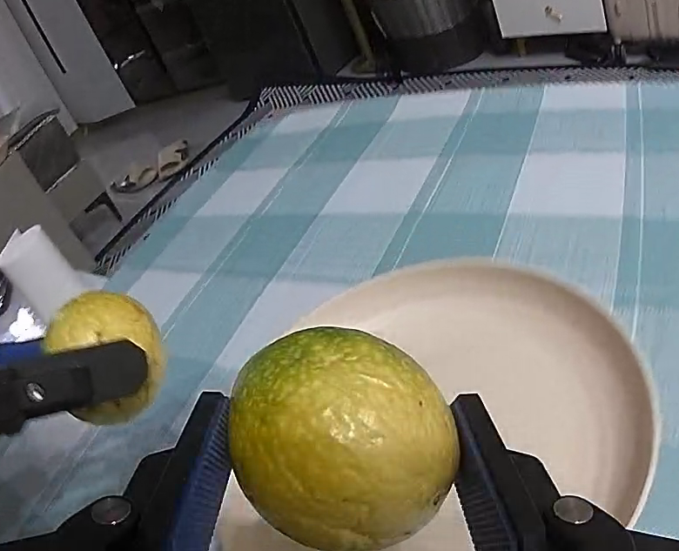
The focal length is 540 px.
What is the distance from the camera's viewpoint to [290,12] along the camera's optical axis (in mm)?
1773

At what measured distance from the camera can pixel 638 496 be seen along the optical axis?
0.525 feet

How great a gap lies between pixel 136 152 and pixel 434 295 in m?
2.51

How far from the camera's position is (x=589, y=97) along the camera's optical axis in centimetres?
41.9

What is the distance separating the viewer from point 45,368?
0.528 feet

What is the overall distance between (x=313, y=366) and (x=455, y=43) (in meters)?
1.92

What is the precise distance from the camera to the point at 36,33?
2746 mm

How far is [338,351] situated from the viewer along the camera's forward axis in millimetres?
109

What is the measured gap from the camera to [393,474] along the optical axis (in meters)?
0.10

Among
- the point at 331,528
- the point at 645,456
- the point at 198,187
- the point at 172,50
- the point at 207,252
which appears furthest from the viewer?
the point at 172,50

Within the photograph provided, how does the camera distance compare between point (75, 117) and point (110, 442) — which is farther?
point (75, 117)

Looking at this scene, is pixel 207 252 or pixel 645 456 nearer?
pixel 645 456

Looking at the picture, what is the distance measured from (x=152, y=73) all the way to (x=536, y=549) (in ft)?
10.00

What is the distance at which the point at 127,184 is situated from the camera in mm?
2080

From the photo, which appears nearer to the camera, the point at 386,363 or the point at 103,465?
the point at 386,363

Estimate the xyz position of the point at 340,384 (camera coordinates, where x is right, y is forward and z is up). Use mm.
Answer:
(0, 102, -21)

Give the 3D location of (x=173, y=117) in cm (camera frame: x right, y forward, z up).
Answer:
(-89.1, 269.6, 85.2)

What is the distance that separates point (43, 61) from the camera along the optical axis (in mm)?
2918

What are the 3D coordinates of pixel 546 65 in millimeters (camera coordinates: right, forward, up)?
(696, 1612, 707)

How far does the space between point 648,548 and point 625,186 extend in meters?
0.31

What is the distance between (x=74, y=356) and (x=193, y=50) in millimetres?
2608

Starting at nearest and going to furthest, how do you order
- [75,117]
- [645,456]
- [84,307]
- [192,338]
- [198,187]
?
[645,456]
[84,307]
[192,338]
[198,187]
[75,117]

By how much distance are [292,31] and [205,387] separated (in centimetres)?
180.8
